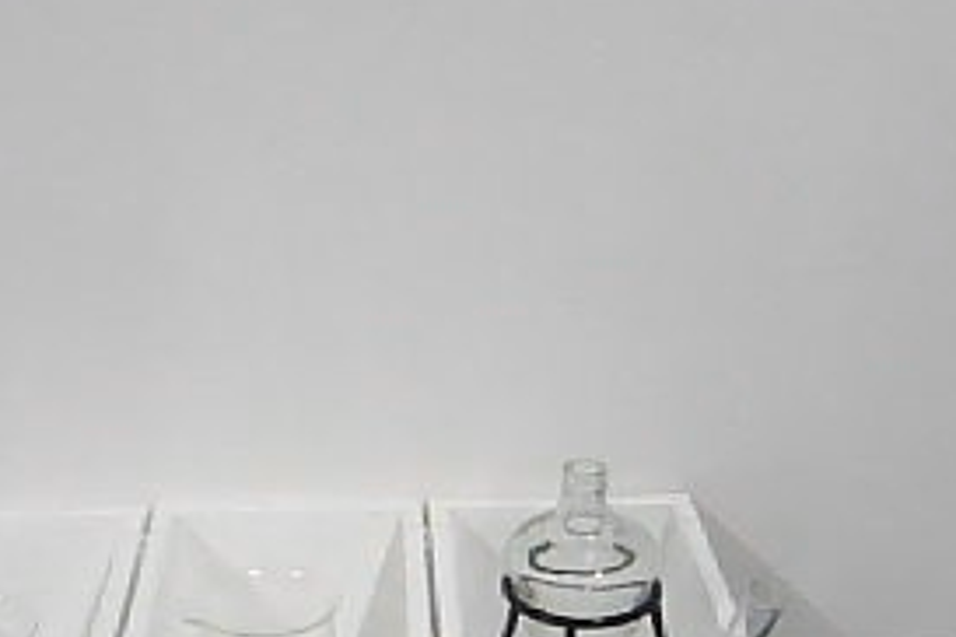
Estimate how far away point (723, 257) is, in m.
0.947
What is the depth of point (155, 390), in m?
0.966
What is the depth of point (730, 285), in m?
0.957
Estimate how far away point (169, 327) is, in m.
0.949
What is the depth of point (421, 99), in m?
0.911
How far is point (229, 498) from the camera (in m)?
0.994
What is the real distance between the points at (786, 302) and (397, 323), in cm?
21.7
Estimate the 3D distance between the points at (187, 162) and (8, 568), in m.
0.255
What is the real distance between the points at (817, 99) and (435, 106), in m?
0.204
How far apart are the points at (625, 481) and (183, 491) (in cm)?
25.5
